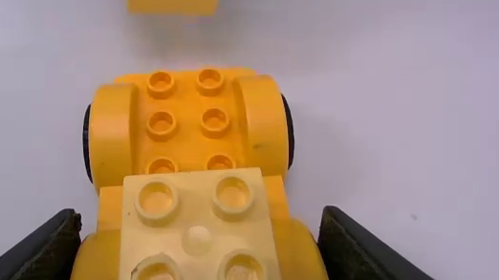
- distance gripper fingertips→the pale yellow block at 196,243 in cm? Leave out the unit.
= 1.9
